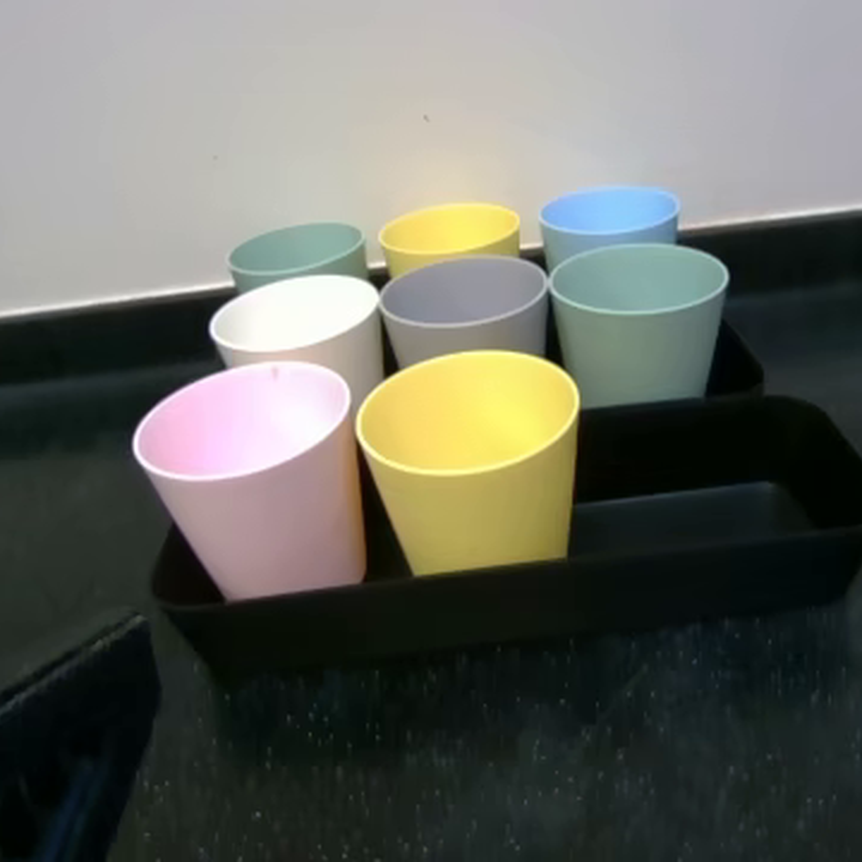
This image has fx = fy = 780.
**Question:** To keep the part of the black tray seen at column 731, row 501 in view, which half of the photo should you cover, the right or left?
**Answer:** left

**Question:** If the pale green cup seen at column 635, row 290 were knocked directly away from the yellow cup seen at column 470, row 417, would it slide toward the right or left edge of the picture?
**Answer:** right

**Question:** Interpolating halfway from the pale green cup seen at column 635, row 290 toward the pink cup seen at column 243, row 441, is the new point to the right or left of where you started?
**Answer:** left

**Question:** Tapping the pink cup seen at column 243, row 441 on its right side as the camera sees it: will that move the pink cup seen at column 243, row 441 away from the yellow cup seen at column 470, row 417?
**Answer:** yes

